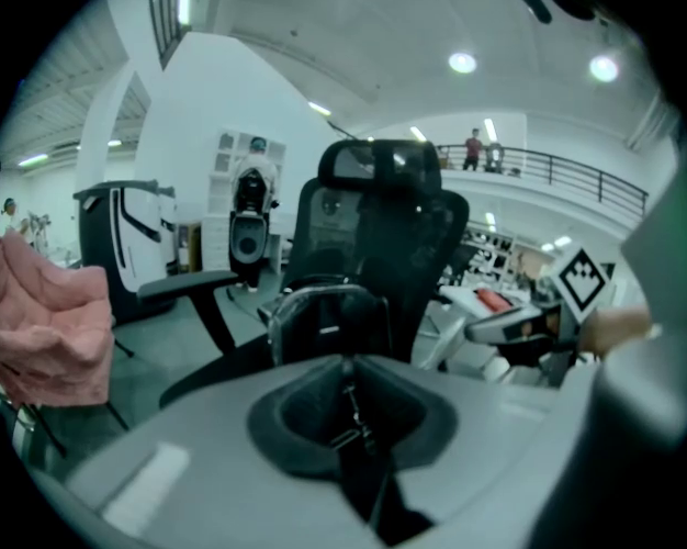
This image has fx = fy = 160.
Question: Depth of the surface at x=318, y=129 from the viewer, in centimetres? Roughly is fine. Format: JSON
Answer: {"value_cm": 230}

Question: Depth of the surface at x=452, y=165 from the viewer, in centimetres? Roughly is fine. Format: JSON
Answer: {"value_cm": 366}

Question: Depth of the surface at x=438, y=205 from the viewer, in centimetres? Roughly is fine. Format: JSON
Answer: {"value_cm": 39}

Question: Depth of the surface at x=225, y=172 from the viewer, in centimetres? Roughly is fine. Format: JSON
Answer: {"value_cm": 168}

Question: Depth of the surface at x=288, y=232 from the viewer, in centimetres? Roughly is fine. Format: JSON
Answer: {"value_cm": 236}

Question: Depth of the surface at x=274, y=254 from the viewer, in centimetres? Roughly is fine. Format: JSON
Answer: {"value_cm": 234}

